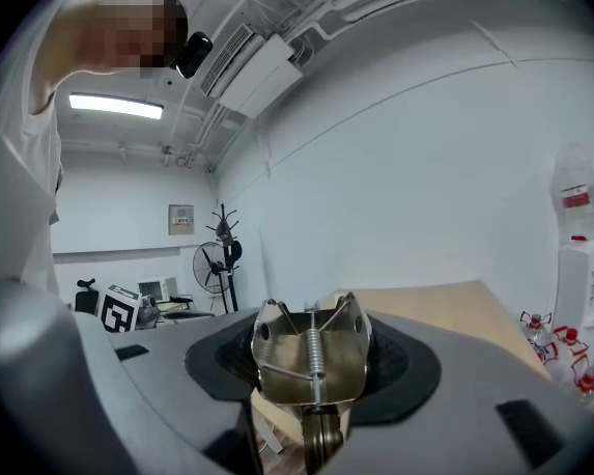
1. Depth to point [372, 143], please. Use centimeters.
approximately 95 cm
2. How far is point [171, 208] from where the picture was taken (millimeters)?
approximately 2370 mm
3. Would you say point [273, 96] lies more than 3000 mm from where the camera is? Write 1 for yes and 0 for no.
0
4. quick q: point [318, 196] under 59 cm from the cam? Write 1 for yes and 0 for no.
0
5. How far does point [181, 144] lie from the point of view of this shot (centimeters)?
approximately 214 cm
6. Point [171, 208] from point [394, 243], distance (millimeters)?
approximately 3244 mm
